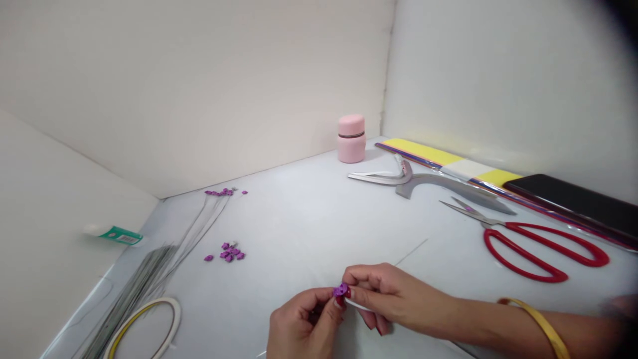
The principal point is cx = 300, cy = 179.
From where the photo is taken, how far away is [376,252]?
0.247 meters

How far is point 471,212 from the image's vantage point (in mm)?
278

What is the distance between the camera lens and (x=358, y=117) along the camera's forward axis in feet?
1.248

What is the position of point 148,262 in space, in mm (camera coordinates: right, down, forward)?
(-297, 215, 303)

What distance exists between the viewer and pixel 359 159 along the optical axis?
0.462 m

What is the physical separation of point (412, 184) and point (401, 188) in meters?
0.032

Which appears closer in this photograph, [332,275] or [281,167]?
[332,275]

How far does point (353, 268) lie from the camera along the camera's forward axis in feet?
0.630

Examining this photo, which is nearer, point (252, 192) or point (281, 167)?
point (252, 192)

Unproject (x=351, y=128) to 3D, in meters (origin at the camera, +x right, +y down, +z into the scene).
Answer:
(0.131, -0.172, 0.394)

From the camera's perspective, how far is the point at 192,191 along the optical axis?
49.4cm

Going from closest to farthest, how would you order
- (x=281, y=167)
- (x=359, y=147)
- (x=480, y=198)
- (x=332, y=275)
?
(x=332, y=275) → (x=480, y=198) → (x=359, y=147) → (x=281, y=167)

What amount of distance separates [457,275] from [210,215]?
0.470 metres

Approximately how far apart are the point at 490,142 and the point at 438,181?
170mm

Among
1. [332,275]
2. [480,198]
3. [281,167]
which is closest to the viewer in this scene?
[332,275]

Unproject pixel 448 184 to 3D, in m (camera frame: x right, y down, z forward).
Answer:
(0.323, 0.013, 0.337)

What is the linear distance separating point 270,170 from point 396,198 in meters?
0.377

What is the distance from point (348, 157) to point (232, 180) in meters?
0.375

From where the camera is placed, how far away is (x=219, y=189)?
18.50 inches

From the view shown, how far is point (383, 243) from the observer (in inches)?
10.11

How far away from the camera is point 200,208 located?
16.31 inches

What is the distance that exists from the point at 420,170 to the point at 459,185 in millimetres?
79
